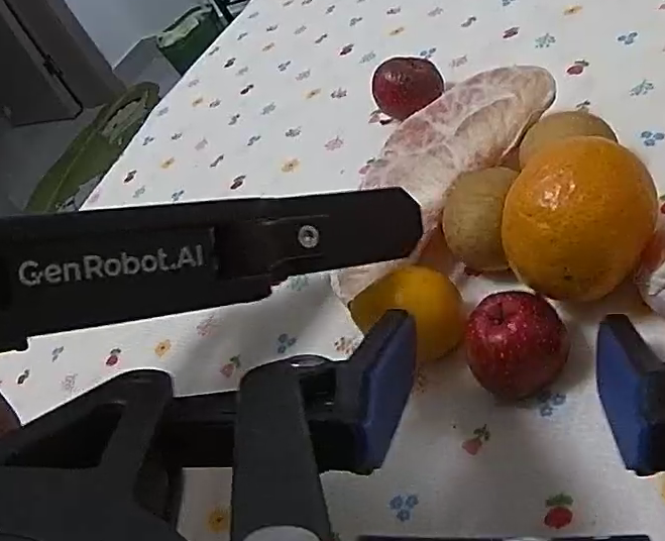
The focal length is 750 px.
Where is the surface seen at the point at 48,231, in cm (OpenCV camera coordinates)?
(-4.7, -0.5, 11.7)

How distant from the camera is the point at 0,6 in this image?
2.549 metres

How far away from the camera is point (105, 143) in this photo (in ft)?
8.211

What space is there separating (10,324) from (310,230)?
0.230 feet

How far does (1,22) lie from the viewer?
2.615 m

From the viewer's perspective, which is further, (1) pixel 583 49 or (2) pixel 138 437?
(1) pixel 583 49

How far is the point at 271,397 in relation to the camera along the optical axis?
93 mm

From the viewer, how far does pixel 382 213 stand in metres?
0.180

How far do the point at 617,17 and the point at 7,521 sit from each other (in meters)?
0.256

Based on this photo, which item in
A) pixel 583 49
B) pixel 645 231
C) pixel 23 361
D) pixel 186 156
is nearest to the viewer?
pixel 645 231

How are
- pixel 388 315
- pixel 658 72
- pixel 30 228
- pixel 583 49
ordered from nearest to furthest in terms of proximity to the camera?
pixel 30 228
pixel 388 315
pixel 658 72
pixel 583 49

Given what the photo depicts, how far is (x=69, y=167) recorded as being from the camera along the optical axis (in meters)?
2.566

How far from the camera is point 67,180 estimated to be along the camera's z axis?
2492 mm

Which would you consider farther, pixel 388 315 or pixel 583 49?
pixel 583 49

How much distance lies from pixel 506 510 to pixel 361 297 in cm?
6.9

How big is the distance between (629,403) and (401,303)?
8.9 cm

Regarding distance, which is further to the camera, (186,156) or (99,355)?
(186,156)

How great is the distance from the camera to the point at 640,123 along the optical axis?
20.7 centimetres

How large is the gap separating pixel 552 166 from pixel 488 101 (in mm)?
56

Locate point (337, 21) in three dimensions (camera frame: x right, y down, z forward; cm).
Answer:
(0.0, -12.5, 36.8)

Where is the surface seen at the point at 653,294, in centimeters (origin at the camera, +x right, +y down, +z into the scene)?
(7.1, 0.7, 15.8)

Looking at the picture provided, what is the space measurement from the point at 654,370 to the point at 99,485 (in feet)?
0.244

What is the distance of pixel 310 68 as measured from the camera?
1.136 ft
